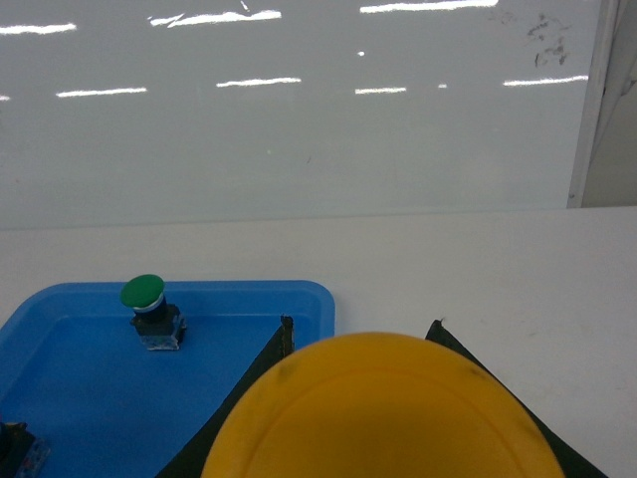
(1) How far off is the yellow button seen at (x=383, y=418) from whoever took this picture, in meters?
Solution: 0.067 m
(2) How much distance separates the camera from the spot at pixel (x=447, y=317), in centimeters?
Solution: 40.5 cm
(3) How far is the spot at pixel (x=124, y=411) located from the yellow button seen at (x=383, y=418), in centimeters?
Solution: 34.8 cm
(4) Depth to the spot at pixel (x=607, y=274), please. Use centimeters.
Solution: 43.8 cm
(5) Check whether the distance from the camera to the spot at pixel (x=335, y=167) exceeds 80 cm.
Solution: no
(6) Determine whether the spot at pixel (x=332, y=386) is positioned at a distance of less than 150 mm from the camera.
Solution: yes
